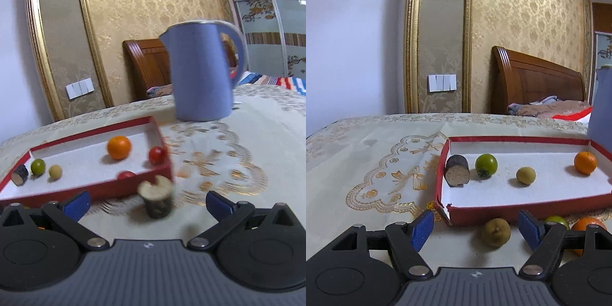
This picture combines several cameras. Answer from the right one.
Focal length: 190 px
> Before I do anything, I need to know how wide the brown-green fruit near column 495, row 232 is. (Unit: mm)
30
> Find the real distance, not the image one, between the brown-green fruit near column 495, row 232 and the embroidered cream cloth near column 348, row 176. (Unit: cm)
26.6
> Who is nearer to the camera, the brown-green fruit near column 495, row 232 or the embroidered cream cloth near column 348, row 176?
brown-green fruit
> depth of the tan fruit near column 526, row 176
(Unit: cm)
27.2
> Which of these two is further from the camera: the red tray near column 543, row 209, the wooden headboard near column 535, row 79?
wooden headboard
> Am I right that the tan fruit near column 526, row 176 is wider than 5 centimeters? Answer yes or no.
No.
